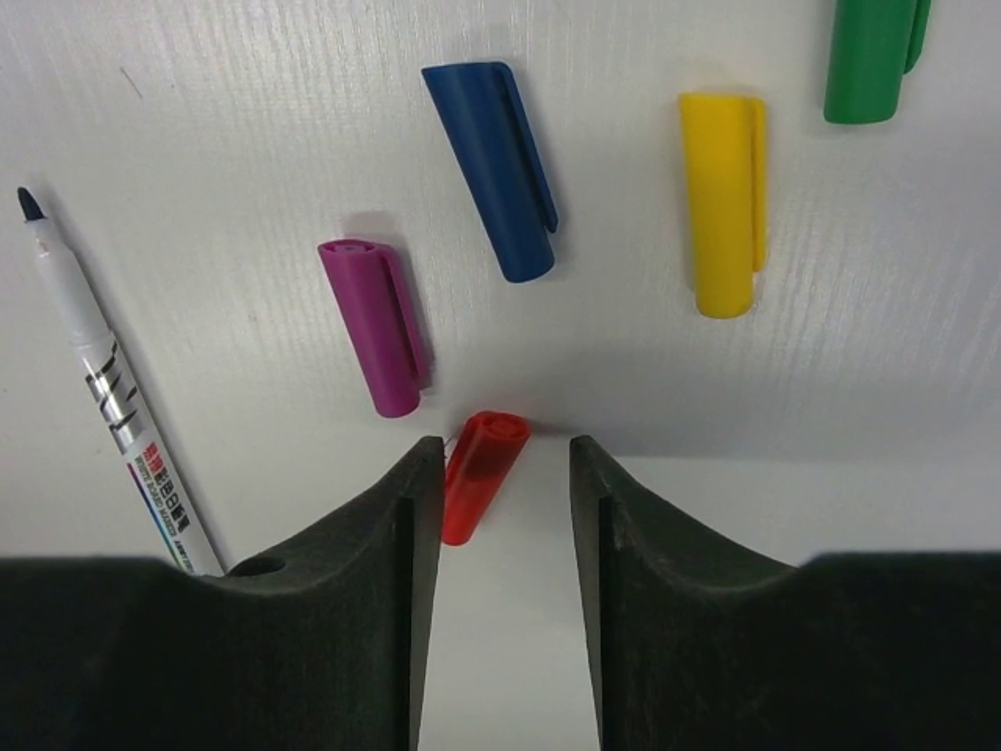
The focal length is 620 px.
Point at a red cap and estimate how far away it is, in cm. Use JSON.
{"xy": [480, 477], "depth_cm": 15.3}
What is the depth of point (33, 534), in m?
0.20
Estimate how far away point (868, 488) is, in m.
0.15
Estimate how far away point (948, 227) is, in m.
0.11
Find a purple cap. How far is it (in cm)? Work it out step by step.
Location: (377, 327)
Edges: (353, 240), (415, 409)
Apparent size = sqrt((415 - 353)^2 + (409 - 240)^2) = 180 px
Real size: about 4.1 cm
Depth = focal length * real size / apparent size = 620 * 4.1 / 180 = 14.1 cm
